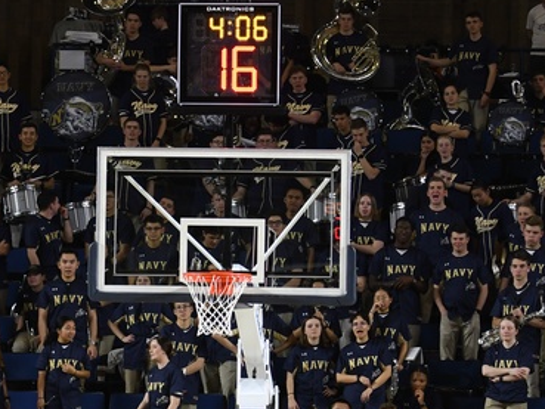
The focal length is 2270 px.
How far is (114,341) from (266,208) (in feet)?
7.48

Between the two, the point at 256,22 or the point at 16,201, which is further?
the point at 16,201

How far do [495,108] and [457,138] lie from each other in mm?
699

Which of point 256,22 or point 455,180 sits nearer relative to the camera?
point 256,22

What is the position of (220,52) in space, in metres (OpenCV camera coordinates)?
(-0.44, -1.29, 19.35)

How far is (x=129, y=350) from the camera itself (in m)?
23.9

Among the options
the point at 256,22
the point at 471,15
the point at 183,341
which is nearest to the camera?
the point at 256,22

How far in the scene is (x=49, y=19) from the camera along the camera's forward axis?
102ft

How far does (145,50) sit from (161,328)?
18.0 ft

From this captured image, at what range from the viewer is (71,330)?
922 inches

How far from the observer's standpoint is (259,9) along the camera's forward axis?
19.4 metres

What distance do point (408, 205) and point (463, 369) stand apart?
2.28 meters

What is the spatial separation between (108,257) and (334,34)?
6.39 m

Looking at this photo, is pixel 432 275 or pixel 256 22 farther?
pixel 432 275

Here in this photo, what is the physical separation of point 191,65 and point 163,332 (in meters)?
5.10

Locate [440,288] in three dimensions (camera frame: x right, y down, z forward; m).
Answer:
(1.79, 0.89, 24.16)

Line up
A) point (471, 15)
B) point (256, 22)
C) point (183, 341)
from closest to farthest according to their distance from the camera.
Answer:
point (256, 22)
point (183, 341)
point (471, 15)

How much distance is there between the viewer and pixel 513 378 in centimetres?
2276

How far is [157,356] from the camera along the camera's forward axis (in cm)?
2309

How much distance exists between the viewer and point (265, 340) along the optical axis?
19347 millimetres

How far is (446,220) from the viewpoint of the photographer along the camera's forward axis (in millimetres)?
24792

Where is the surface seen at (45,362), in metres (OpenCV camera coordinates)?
(-2.36, 1.64, 23.52)

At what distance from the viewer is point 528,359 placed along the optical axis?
2295 cm
